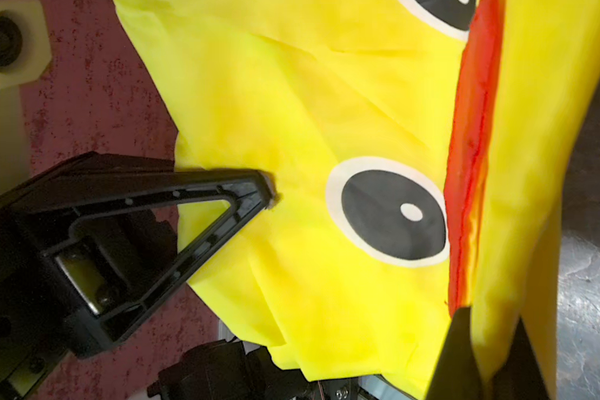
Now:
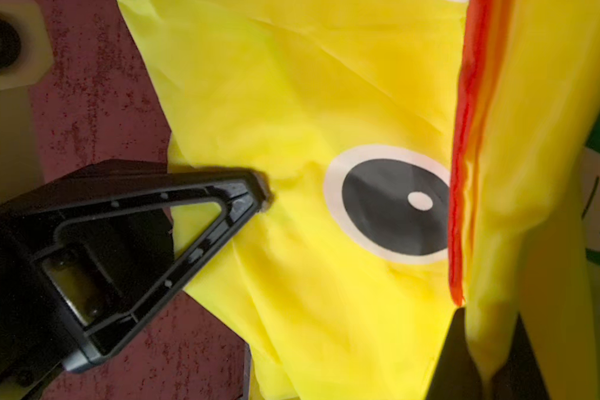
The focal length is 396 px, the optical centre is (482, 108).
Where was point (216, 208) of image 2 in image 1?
moved
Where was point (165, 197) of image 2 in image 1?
moved
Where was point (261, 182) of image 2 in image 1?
moved
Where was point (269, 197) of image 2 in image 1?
moved
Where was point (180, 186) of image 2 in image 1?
moved
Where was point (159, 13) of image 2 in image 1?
moved
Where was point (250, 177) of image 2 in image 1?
moved
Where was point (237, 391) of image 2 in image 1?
hidden
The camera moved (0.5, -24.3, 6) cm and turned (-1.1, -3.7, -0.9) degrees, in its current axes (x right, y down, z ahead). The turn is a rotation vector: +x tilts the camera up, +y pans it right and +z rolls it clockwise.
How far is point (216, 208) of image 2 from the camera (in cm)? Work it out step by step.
In image 1: it moved, so can't triangulate
Depth ≈ 16.5 cm
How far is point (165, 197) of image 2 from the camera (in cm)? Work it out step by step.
In image 1: it moved, so can't triangulate
Depth ≈ 15.7 cm
